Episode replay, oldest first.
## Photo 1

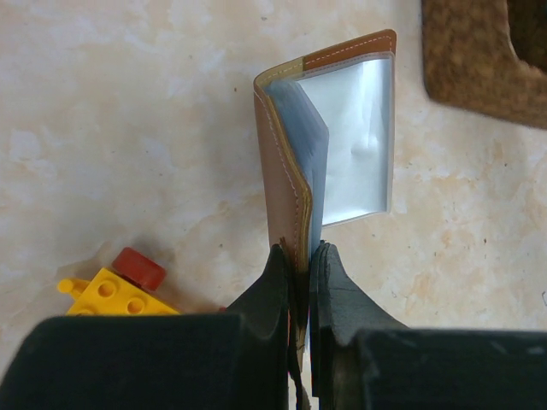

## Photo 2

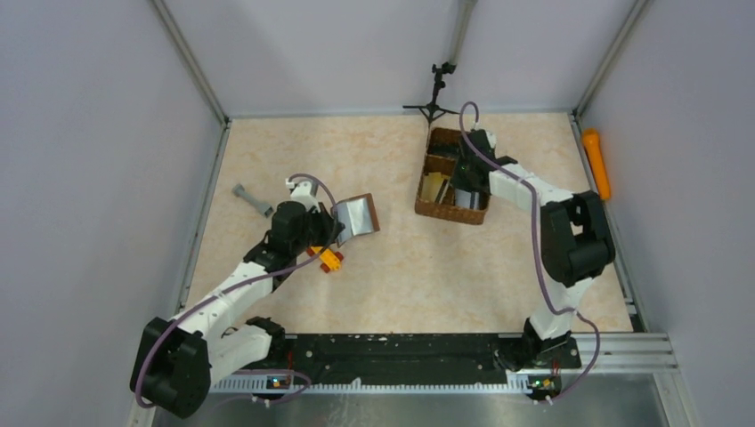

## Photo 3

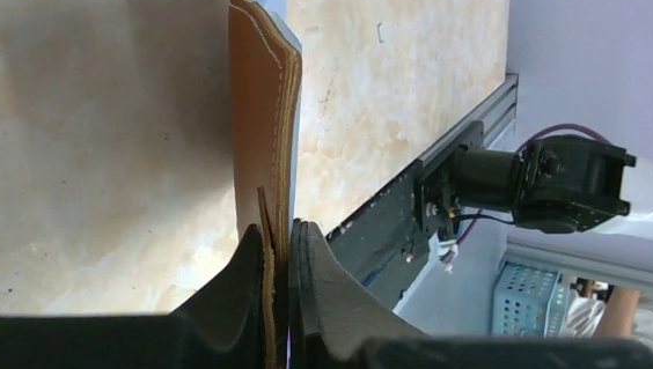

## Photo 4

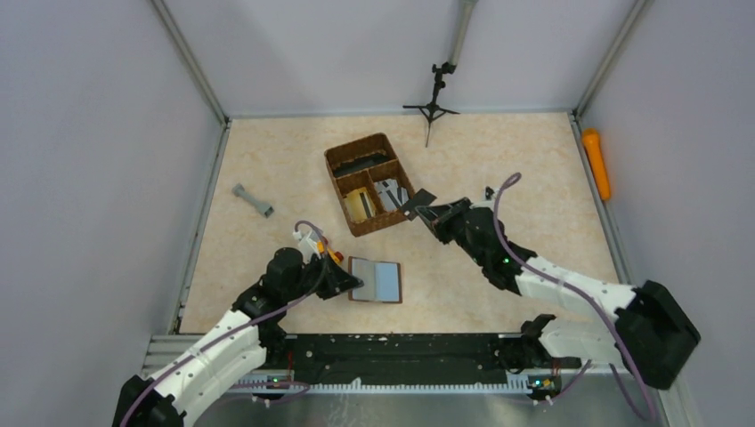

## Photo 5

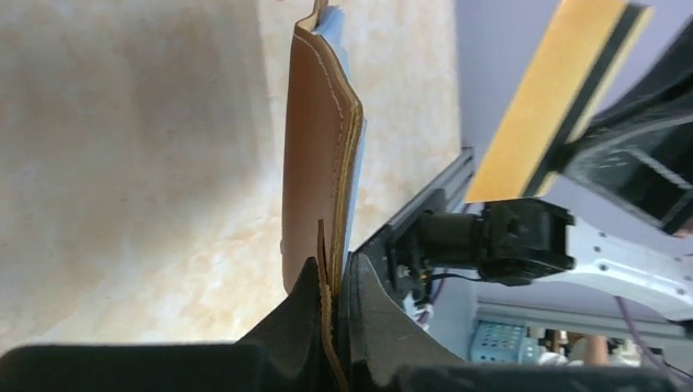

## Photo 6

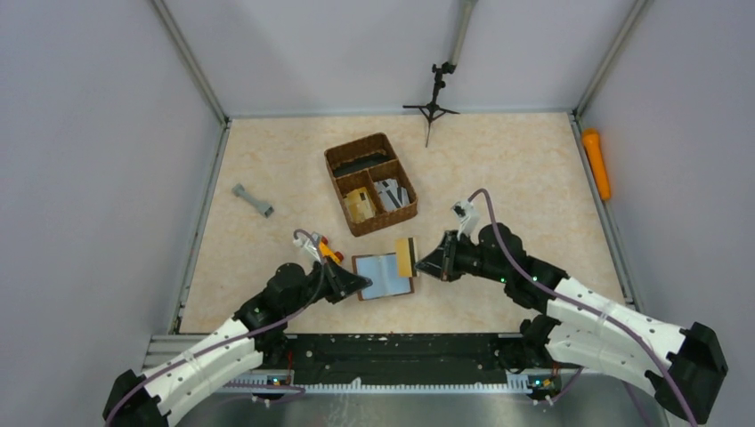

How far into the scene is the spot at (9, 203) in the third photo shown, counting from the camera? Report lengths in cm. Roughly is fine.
16
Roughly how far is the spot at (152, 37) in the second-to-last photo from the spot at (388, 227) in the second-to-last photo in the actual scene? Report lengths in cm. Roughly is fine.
31
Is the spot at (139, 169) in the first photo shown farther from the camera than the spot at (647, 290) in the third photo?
Nope
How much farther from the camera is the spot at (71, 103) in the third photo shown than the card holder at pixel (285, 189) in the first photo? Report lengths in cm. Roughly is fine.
5
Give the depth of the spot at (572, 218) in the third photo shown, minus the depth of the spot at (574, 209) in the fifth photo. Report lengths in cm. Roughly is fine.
-30
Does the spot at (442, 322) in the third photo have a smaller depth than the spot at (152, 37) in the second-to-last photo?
Nope
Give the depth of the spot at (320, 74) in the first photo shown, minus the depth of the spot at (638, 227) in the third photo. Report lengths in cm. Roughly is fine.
-29
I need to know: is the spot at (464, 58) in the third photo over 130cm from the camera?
Nope
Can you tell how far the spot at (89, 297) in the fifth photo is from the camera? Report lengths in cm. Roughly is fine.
18
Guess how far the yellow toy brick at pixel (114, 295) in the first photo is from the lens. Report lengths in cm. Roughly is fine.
19
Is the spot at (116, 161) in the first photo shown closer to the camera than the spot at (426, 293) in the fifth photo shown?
Yep
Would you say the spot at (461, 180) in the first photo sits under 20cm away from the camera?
Nope
